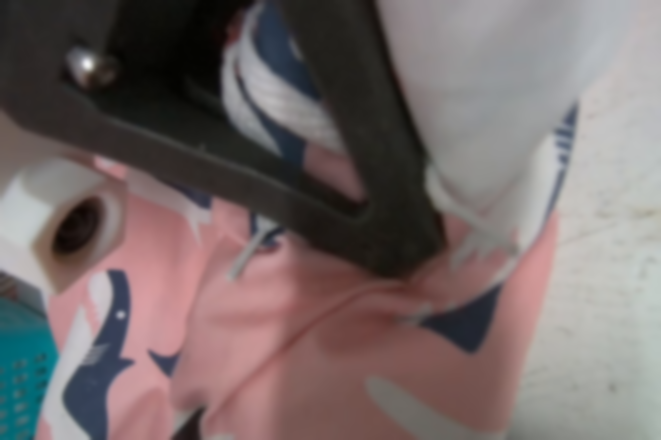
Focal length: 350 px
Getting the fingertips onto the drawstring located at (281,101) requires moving 0.9 cm to the left, 8.0 cm up and 0.2 cm back.
